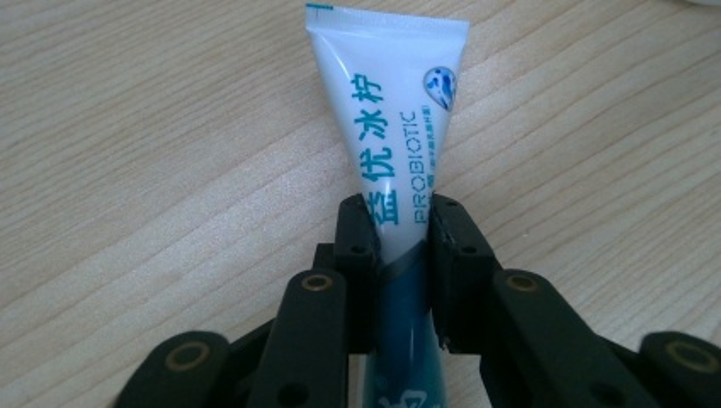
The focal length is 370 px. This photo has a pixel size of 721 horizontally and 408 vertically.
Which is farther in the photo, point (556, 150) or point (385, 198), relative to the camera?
point (556, 150)

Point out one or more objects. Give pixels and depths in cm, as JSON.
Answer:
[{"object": "white-and-teal toothpaste tube", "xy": [391, 153], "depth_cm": 8.2}]

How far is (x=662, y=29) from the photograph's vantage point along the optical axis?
0.120 m

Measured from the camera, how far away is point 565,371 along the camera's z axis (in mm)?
50

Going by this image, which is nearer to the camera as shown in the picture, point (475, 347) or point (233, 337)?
point (475, 347)

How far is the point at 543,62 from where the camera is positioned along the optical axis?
12.0 cm

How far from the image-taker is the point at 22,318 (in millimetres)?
121

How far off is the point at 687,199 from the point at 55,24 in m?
0.216

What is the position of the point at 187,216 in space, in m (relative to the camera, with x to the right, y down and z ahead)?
(-0.057, 0.004, 0.121)

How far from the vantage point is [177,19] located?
122mm

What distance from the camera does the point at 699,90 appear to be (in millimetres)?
120

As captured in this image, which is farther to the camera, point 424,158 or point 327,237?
point 327,237

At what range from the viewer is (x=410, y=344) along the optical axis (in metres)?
0.083

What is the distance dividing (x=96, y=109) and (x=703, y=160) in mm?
200

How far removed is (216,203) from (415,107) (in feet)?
0.243

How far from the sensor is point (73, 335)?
0.396ft

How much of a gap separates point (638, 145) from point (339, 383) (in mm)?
125

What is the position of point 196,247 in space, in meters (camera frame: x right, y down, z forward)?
(-0.054, 0.014, 0.121)
